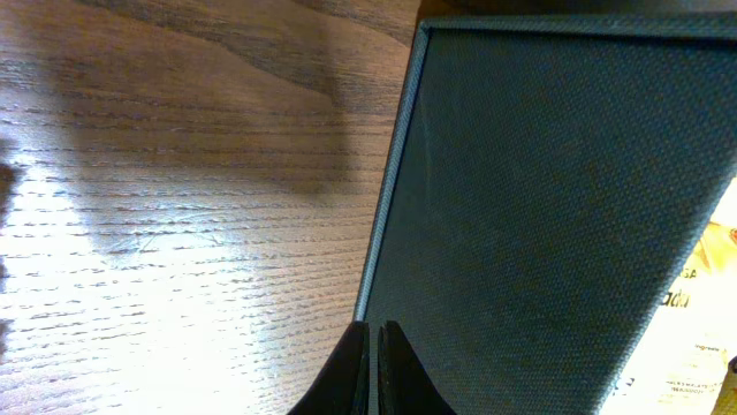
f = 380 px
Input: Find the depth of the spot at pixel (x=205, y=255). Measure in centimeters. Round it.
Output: 11 cm.
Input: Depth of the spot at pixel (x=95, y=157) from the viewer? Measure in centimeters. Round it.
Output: 8 cm.
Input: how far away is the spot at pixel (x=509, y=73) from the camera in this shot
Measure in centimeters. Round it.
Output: 8 cm.
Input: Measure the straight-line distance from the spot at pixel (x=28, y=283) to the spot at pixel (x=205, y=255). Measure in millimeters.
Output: 39 mm.
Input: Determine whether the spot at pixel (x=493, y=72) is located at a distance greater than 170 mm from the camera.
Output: Nope.
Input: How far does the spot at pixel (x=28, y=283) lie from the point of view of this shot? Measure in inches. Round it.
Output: 3 in.
